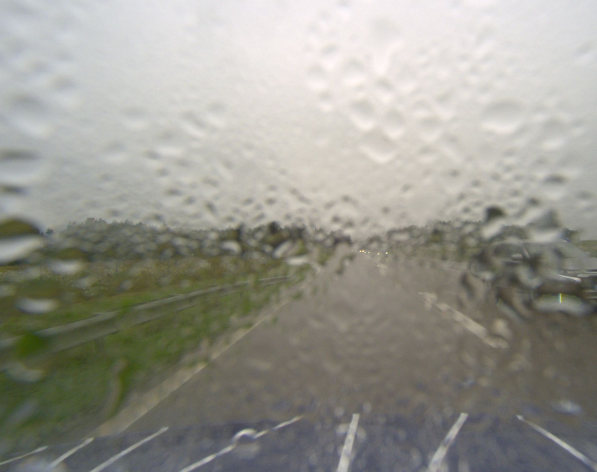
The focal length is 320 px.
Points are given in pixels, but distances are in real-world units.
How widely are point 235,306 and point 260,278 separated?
458 inches

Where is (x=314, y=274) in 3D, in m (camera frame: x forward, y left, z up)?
(22.92, -1.35, -2.75)

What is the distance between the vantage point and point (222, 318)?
27.5 feet

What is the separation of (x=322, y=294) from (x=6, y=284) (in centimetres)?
1068

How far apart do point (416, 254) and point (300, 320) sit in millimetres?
50801

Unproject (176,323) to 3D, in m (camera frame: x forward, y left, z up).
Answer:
(6.98, 2.38, -1.78)

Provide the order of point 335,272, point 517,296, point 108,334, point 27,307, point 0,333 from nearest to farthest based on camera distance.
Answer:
point 108,334 < point 517,296 < point 0,333 < point 27,307 < point 335,272

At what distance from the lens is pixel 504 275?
324 inches

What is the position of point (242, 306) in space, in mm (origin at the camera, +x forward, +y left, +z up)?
(9869, 1528, -2106)

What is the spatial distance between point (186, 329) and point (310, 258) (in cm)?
5689

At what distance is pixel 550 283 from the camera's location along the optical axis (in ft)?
25.2

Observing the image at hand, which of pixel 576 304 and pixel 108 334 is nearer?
pixel 108 334

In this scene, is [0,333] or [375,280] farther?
[375,280]

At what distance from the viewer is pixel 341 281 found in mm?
17047

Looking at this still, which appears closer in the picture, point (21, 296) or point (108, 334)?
point (108, 334)

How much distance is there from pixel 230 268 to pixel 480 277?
718 inches

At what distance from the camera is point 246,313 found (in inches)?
341

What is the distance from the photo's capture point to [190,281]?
19621 mm

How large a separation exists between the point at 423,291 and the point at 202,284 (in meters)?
13.4

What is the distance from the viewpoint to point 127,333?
5114 millimetres

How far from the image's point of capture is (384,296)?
33.6 feet

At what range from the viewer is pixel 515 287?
805 centimetres

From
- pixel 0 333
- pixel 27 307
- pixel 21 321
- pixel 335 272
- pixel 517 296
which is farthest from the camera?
pixel 335 272
